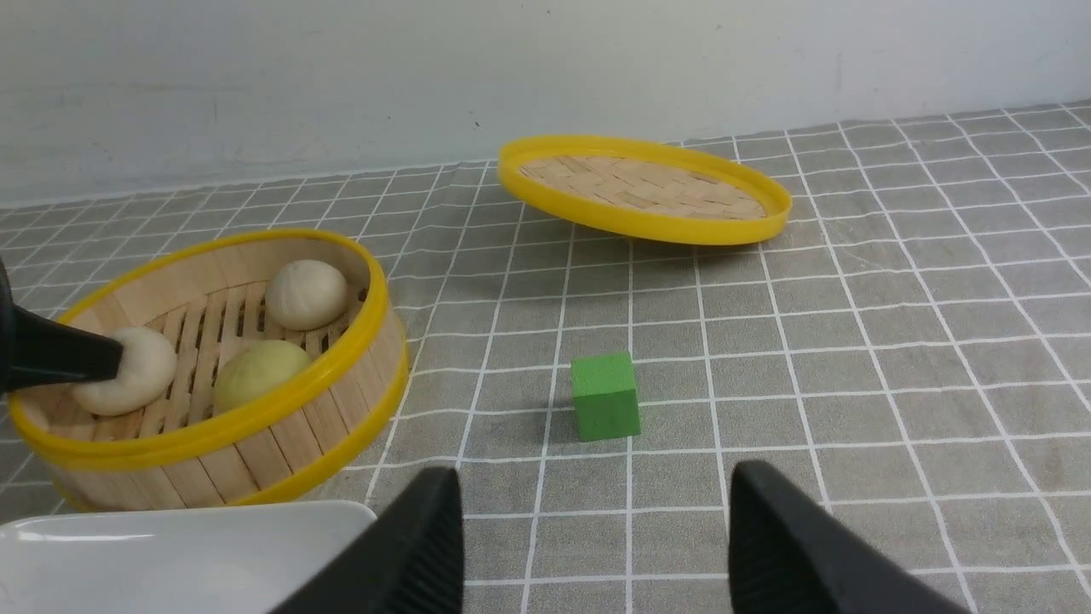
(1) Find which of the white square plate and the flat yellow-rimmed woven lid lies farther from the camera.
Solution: The flat yellow-rimmed woven lid
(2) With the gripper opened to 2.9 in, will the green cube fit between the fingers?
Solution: Yes
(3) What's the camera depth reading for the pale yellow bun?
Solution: ~16.6 in
